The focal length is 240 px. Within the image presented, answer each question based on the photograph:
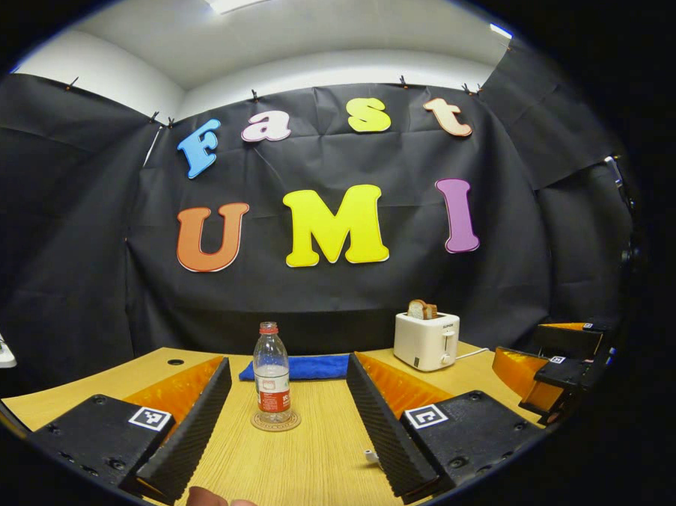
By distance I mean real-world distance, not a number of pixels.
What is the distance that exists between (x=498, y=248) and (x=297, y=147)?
86.9 cm

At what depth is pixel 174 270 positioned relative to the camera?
0.70 meters

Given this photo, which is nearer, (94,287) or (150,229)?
(94,287)

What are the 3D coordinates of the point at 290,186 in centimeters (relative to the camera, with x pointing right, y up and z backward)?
(-15.9, 26.9, -80.3)

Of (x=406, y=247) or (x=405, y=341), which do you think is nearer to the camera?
(x=405, y=341)

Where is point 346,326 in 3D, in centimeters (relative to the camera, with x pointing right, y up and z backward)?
(3.3, -25.0, -69.5)

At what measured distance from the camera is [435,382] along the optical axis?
0.45 m

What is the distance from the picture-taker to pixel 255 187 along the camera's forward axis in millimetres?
812

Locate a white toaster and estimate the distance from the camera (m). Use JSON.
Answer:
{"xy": [427, 340], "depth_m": 0.498}

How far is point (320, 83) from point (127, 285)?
1.50m

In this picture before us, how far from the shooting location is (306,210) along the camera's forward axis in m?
0.78

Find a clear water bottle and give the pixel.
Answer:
[272, 375]

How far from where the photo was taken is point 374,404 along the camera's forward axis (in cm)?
8.9

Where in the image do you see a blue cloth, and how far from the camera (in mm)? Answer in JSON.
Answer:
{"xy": [301, 368], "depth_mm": 533}

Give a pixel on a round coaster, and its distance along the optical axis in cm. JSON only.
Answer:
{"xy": [275, 421], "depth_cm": 28.8}

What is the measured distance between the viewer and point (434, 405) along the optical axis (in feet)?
0.23

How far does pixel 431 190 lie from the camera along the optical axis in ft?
2.56

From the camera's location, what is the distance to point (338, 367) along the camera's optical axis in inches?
21.22

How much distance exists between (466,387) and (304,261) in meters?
0.61

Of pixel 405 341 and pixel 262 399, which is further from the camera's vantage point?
pixel 405 341

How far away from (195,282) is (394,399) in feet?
2.62
